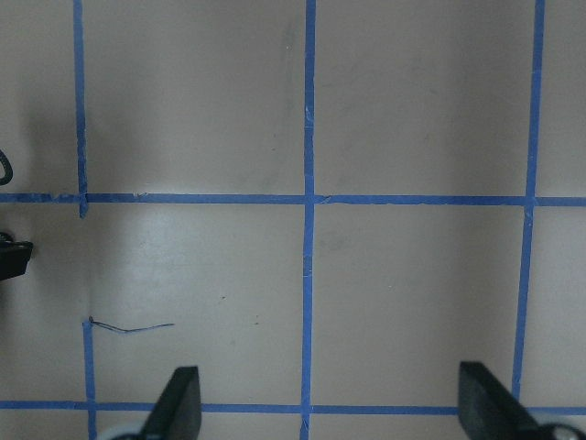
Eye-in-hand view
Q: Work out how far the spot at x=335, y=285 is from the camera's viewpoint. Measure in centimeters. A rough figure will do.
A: 47 centimeters.
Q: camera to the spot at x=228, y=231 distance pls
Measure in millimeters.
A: It's roughly 468 millimeters from the lens.
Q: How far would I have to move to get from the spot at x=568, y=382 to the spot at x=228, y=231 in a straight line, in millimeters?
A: They're about 423 millimeters apart.
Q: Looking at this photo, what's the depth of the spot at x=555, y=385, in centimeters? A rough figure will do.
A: That's 48 centimeters.
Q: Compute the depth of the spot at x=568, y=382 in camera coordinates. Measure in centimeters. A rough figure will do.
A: Approximately 48 centimeters.
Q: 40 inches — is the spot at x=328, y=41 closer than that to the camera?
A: yep
